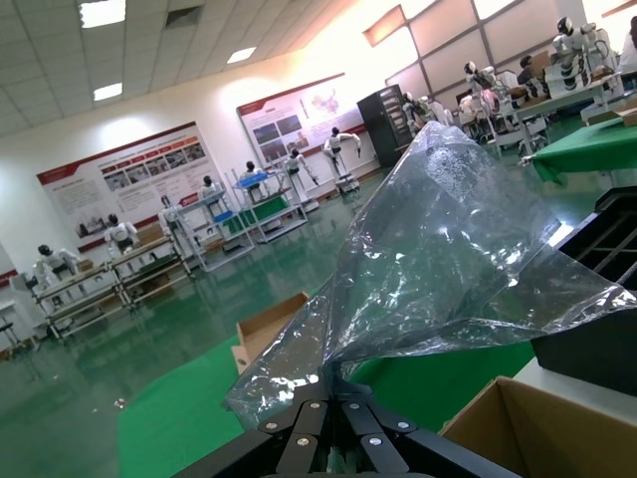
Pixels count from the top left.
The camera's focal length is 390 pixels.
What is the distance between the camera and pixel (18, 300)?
6353 millimetres
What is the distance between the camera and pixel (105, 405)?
3422 millimetres
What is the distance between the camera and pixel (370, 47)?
9146 millimetres
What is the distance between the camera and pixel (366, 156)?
8858 millimetres
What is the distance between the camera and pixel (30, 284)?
6274 millimetres
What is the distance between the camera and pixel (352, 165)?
8691 millimetres
